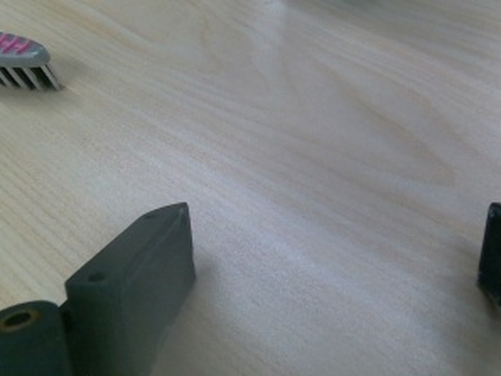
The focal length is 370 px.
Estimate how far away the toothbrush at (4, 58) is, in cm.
13.8
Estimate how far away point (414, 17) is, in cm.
15.8
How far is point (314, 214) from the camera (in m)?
0.112
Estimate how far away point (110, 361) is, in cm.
6.2
